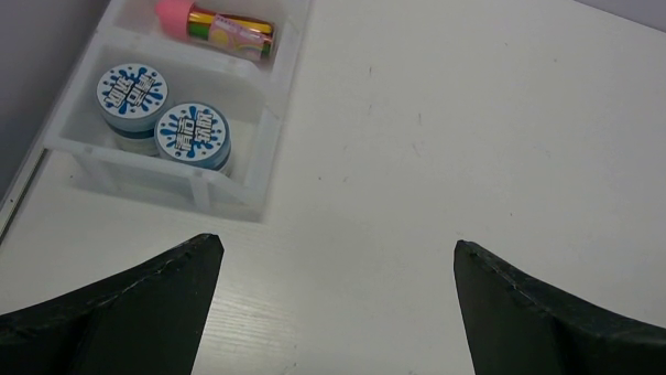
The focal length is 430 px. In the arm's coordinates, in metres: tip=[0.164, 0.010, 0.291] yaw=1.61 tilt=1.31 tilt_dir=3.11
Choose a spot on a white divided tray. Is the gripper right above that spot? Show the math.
White divided tray: pixel (248, 89)
Going straight down, the gripper lands at: (270, 337)
Gap right in the picture ≈ -0.045 m
Gap up in the picture ≈ 0.224 m
Picture right, in the arm's axes = (cos(yaw), sin(yaw)) = (cos(1.61), sin(1.61)) = (-0.039, 0.999)
Picture up, in the arm's axes = (-sin(yaw), cos(yaw)) = (-0.999, -0.039)
Move = gap right × picture right + gap up × picture up = -0.045 × (-0.039, 0.999) + 0.224 × (-0.999, -0.039) = (-0.222, -0.054) m
New position = tip + move = (0.164, 0.010) + (-0.222, -0.054) = (-0.058, -0.044) m
Length of the move = √((-0.222)² + (-0.054)²) = 0.228 m
Lined up (within 0.02 m)? 0.228 ≥ 0.02, so no
